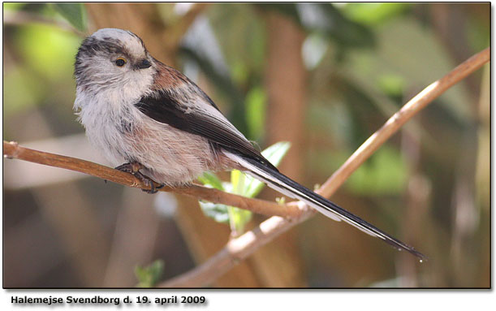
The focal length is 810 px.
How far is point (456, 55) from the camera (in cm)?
36.6
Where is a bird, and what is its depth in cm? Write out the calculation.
Pixel: (171, 126)
Edges: (74, 70), (420, 260)
Size in pixels = √((420 − 74)² + (260 − 70)²) = 395 px
True size ≈ 12.8 cm
Distance = focal length × true size / size in pixels = 810 × 12.8 / 395 = 26.2 cm
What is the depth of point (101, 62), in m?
0.259
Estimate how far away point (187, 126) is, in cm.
26.5
